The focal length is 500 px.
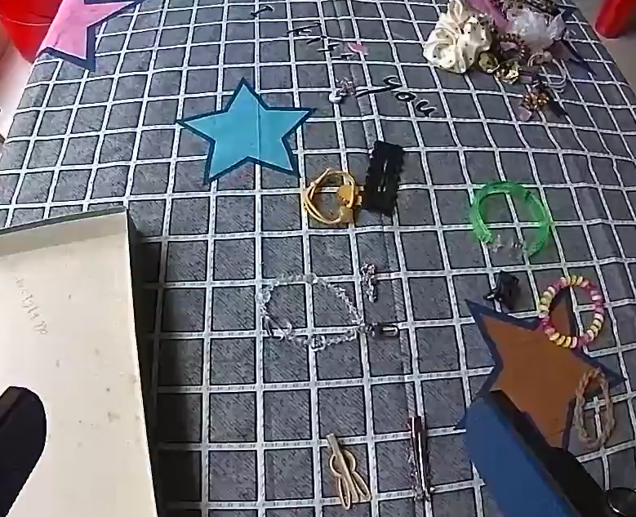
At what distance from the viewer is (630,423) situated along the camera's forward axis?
35.7 centimetres

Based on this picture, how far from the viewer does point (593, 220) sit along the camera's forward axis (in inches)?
17.77

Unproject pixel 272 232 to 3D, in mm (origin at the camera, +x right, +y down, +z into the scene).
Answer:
(-38, -22, 421)

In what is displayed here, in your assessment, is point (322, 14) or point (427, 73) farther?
point (322, 14)

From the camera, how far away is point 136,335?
334 mm

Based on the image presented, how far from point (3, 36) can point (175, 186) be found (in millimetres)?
1415

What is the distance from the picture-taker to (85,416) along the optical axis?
332 millimetres

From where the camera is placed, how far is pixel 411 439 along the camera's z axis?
13.48 inches

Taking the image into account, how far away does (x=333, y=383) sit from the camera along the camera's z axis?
364 mm

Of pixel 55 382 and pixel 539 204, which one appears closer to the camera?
pixel 55 382

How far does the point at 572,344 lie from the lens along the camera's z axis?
0.384 meters

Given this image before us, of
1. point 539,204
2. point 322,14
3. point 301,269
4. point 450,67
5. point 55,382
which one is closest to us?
point 55,382

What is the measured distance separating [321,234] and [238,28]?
0.976 ft

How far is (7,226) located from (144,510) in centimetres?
28.5

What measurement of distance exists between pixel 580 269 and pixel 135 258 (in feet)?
1.281

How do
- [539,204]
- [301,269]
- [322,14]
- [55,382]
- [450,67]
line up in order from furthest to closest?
[322,14] → [450,67] → [539,204] → [301,269] → [55,382]

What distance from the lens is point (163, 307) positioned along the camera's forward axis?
0.383 metres

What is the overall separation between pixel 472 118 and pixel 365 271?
0.222 meters

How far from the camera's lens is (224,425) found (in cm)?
34.4

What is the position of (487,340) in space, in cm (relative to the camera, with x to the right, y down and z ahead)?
(13.7, 6.5, 38.8)

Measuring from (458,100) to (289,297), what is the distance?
28.9 cm

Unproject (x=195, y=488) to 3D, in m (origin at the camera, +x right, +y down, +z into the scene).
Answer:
(-0.082, 0.163, 0.321)

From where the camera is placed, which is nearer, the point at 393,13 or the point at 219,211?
the point at 219,211
